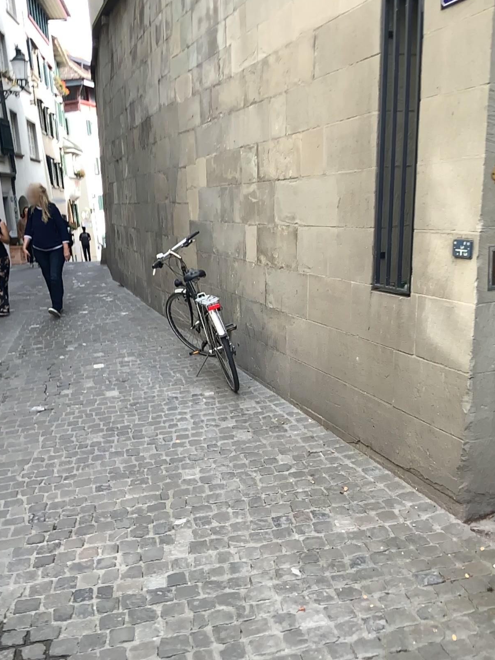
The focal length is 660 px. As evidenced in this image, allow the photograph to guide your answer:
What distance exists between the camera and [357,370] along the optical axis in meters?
3.70

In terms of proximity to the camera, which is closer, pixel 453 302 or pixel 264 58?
pixel 453 302

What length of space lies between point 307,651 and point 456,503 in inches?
44.7

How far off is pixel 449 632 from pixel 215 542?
1053 mm

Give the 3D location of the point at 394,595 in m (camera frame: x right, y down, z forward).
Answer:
(0.54, 0.98, 2.40)

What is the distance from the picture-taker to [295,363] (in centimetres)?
443

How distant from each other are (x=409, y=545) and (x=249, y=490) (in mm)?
897

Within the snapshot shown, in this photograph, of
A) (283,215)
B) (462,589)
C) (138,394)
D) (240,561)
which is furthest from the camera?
(138,394)

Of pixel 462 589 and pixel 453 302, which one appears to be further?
pixel 453 302

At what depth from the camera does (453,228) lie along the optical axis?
283 centimetres

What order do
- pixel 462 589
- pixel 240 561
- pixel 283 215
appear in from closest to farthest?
pixel 462 589, pixel 240 561, pixel 283 215

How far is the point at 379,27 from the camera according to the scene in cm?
328

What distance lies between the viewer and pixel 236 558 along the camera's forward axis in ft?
8.90

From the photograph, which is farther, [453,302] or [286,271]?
[286,271]

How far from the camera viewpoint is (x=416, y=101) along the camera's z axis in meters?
3.16

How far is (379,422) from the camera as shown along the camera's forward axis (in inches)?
139

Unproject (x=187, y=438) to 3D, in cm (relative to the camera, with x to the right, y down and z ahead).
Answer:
(-37, 67, 405)

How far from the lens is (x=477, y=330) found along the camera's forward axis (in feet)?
9.19

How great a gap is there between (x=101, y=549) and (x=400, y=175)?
7.63 ft

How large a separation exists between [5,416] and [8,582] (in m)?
2.20

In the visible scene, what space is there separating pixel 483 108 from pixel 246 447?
2199 mm

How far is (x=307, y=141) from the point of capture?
397 centimetres

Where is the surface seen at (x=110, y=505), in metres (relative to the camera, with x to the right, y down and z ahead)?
(-0.69, 0.88, 3.26)
